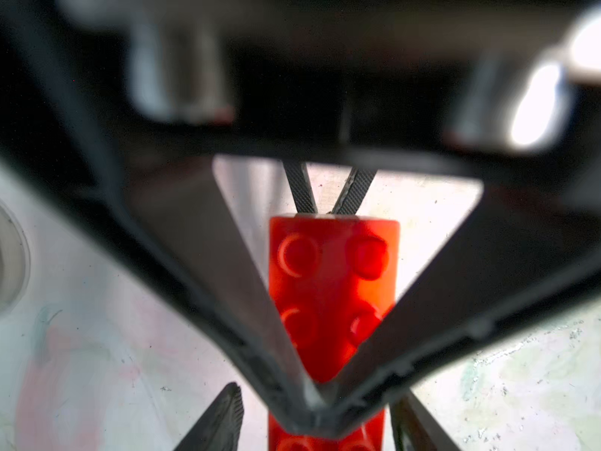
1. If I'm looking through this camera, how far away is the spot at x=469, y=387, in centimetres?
19.3 centimetres.
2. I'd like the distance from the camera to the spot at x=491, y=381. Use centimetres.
19.2 centimetres.
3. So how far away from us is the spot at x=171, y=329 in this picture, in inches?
8.1 inches.
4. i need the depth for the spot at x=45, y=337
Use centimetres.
21.3 centimetres.
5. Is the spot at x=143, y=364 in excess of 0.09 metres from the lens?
Yes.
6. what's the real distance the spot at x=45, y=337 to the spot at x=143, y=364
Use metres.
0.082 metres.
